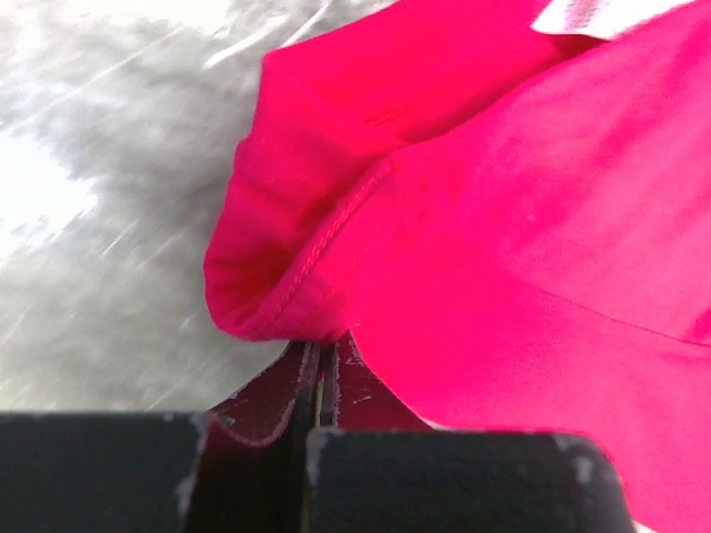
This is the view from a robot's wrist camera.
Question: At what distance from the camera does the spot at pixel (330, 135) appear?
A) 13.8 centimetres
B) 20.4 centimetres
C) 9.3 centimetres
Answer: A) 13.8 centimetres

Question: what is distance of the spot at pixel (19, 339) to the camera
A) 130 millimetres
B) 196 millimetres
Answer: A) 130 millimetres

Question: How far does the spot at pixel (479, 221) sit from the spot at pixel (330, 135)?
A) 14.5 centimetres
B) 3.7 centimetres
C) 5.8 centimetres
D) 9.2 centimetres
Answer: C) 5.8 centimetres

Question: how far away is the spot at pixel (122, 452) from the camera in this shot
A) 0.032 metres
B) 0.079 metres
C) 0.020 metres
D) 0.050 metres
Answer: A) 0.032 metres

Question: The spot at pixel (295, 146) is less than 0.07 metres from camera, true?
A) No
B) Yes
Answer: A) No

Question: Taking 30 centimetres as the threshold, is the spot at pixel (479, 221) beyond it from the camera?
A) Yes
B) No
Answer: B) No

